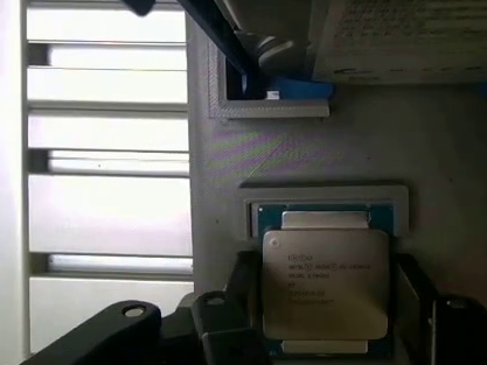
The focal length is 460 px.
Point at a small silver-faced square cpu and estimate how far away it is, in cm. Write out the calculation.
Position in the image: (325, 276)
Edges: (325, 229), (325, 339)
Span in the image = 339 − 229 = 110 px
Physical span ≈ 3.7 cm
Distance = focal length × physical span ÷ span in the image = 460 × 3.7 ÷ 110 = 15.5 cm
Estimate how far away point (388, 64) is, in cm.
11.2
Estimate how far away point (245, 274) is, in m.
0.132
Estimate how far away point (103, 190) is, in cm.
17.4
